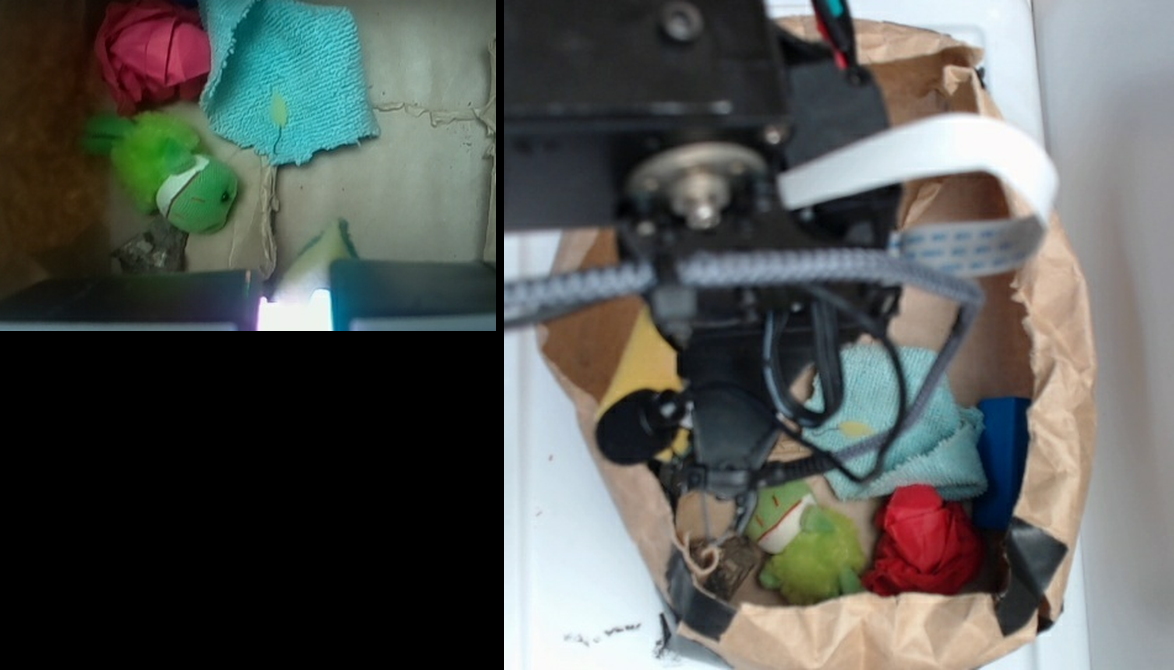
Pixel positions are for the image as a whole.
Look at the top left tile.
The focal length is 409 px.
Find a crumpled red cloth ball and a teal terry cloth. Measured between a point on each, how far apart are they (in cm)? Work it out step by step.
Crumpled red cloth ball: pixel (152, 52), depth ≈ 16.5 cm
Teal terry cloth: pixel (293, 76), depth ≈ 18.4 cm
Gap across the image ≈ 5.8 cm
Depth gap = 18.4 - 16.5 = 1.9 cm
Distance = √(gap across the image² + depth gap²) = √(5.8² + 1.9²) = 6.1 cm
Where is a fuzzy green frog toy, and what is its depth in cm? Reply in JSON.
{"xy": [178, 184], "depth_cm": 17.0}
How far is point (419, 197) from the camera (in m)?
0.195
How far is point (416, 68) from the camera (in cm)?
19.5
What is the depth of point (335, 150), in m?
0.199
